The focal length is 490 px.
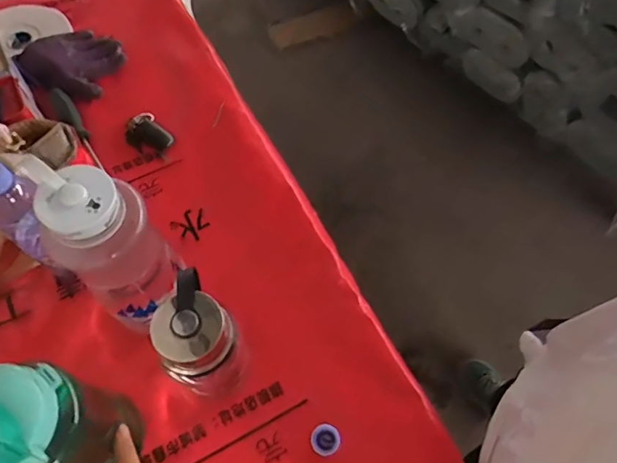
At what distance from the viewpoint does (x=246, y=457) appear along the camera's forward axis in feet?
1.785

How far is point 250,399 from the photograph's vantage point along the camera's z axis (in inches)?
22.53

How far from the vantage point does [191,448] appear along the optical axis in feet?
1.796

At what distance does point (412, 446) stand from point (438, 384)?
0.886 meters

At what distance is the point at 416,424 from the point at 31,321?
0.489m

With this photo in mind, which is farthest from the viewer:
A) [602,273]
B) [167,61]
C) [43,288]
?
[602,273]

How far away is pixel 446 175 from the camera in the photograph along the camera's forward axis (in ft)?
5.234

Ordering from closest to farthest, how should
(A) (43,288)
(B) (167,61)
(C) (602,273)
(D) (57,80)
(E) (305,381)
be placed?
(E) (305,381) → (A) (43,288) → (D) (57,80) → (B) (167,61) → (C) (602,273)

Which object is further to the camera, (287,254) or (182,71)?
(182,71)

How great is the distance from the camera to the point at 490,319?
1637 millimetres

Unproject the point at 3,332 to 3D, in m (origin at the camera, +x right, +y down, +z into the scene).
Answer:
(-0.377, 0.125, 0.606)

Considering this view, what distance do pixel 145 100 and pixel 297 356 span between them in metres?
0.491

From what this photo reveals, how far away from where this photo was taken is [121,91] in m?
0.809

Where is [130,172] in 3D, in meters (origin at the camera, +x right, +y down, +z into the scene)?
(-0.263, -0.087, 0.722)

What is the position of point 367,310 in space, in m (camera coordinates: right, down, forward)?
(0.075, 0.100, 0.619)

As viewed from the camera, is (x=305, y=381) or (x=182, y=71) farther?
(x=182, y=71)

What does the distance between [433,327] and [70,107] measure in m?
1.357

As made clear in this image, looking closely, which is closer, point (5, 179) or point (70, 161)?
point (5, 179)

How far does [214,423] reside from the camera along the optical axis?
0.559m

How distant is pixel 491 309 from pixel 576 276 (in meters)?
0.281

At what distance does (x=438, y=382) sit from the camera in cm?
137.2

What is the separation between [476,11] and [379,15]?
0.451 m

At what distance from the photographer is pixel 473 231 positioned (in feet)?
5.222
